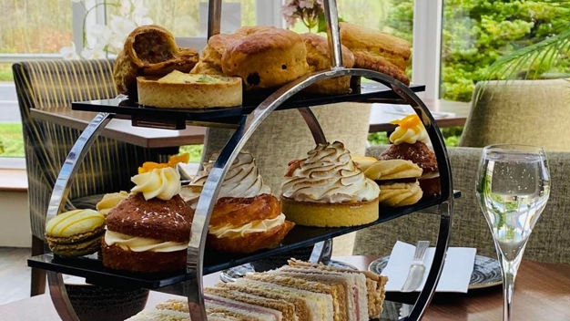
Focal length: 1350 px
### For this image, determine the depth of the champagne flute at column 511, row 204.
119.7 centimetres.

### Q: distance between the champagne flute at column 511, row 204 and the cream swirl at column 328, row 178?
16.8 centimetres.

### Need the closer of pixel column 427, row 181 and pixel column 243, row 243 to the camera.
Pixel column 243, row 243.

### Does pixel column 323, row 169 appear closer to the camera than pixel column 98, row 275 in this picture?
No.

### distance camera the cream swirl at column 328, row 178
115.9 centimetres.

